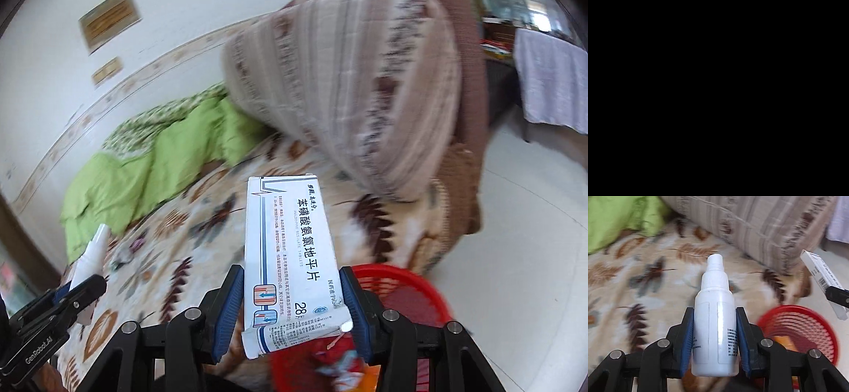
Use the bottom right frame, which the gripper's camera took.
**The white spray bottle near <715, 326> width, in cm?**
2.8

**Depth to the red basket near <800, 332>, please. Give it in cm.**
36.7

